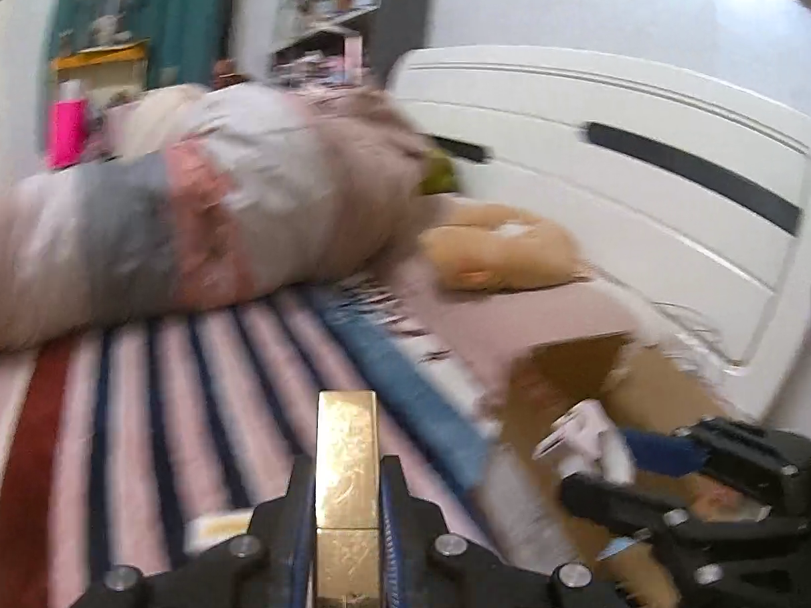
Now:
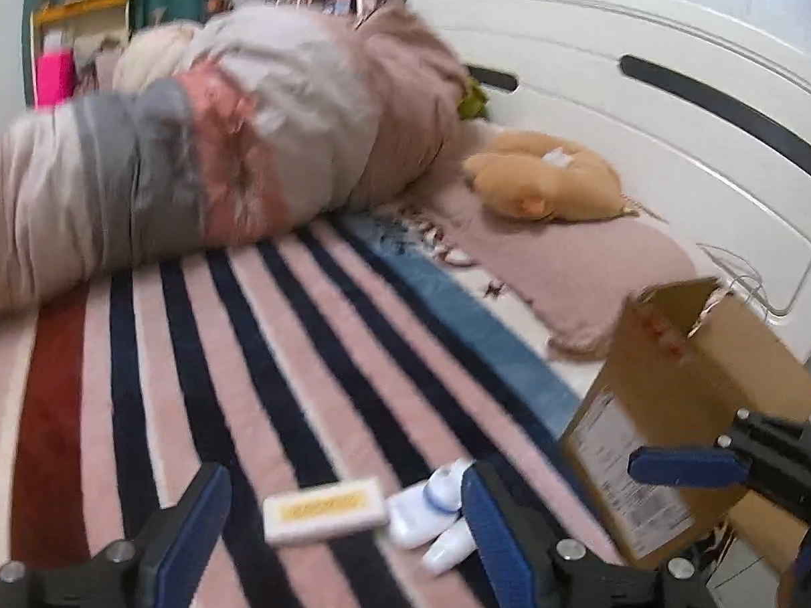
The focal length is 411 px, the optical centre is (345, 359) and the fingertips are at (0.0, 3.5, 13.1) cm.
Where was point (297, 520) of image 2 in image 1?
[219, 534]
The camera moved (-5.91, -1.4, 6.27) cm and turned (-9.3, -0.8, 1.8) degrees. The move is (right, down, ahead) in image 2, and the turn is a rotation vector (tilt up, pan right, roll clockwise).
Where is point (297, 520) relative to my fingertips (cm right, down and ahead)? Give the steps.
Same point in image 1: (219, 534)
Lens distortion: too large to triangulate
Depth ≈ 25.9 cm
Right of the camera ≈ -3.2 cm
Down from the camera ≈ 10.7 cm
From the fingertips = (right, down, depth) - fingertips = (-3.2, 10.7, 25.9) - (0.0, 3.5, 13.1) = (-3.2, 7.2, 12.8) cm
Between the fingers? no
